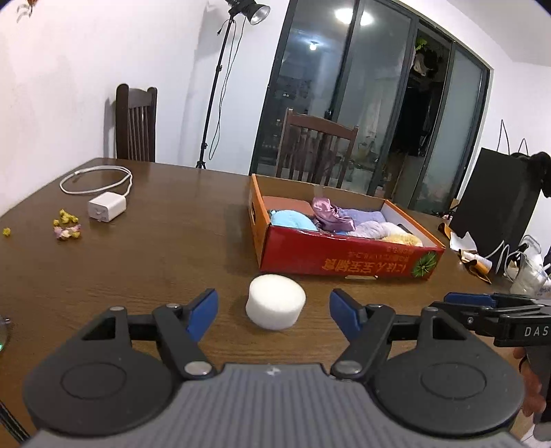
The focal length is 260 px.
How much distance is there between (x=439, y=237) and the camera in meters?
0.650

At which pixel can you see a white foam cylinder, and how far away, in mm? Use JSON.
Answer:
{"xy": [276, 302], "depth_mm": 249}

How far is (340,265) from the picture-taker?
0.355 metres

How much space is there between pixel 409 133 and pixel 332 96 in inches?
44.84

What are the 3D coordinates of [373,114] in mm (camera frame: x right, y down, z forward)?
(890, -1053, 2019)

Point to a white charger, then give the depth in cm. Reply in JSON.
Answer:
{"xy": [107, 209], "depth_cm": 34.5}

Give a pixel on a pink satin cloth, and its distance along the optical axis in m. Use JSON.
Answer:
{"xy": [327, 214], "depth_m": 0.450}

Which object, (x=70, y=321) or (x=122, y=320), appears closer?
(x=122, y=320)

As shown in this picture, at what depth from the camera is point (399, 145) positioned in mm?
2554

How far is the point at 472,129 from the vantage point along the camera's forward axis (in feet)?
6.722

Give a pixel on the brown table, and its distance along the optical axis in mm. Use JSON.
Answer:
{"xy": [155, 262], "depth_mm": 305}

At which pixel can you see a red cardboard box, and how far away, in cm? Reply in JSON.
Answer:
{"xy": [344, 255], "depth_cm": 34.7}

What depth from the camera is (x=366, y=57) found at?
175.9 centimetres

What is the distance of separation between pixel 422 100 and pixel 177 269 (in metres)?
3.025

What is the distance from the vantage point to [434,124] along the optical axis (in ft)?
6.733

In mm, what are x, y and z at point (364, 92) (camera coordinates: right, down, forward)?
(786, -1219, 1918)

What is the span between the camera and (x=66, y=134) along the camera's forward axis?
459 mm

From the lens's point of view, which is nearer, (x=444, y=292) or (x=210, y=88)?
(x=444, y=292)

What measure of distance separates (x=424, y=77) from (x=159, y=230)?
3.372 m

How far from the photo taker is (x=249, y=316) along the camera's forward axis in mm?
259

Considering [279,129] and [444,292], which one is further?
[279,129]

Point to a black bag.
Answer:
(496, 207)

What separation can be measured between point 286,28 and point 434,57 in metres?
2.009
